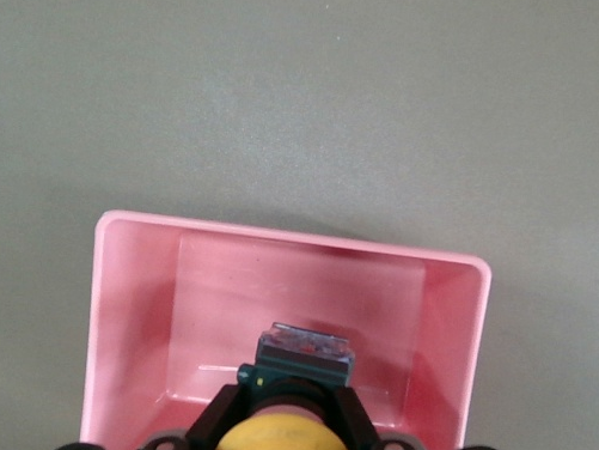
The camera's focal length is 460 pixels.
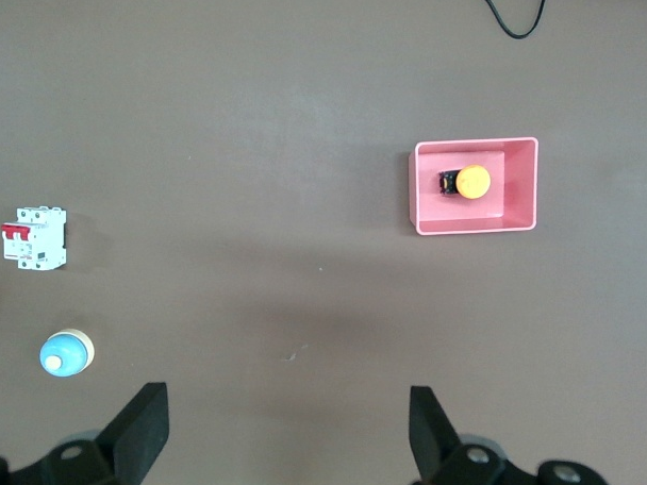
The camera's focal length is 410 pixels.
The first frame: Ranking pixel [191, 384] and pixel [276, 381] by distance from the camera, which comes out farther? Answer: pixel [191, 384]
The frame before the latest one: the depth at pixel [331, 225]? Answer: 9.2 inches
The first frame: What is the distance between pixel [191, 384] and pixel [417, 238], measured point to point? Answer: 5.5 inches
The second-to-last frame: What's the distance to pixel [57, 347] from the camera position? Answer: 9.8 inches
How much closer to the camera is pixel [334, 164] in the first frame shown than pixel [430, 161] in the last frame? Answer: 12.4 inches
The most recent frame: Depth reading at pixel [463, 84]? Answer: 21.2 inches
